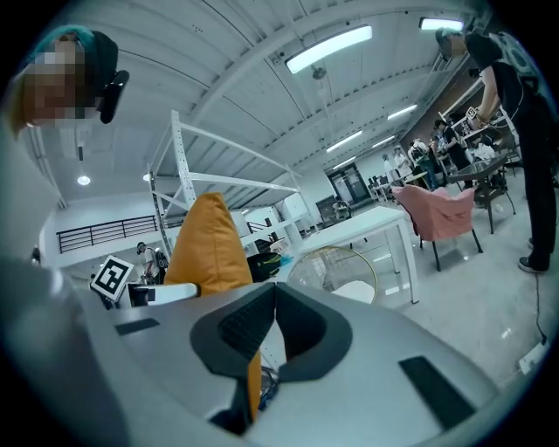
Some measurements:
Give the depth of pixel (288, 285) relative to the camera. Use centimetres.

Roughly 9.6 centimeters.

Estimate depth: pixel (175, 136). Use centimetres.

About 58.1 centimeters from the camera.

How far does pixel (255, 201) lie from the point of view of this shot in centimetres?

The depth is 170.5 centimeters.

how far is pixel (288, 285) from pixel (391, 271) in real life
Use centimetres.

roughly 181.6 centimeters

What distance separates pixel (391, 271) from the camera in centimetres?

I'd say 121.2 centimeters.

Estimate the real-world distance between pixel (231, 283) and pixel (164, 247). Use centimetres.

They're about 102.5 centimeters apart.

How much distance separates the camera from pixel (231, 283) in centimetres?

It's roughly 16.9 centimeters from the lens.

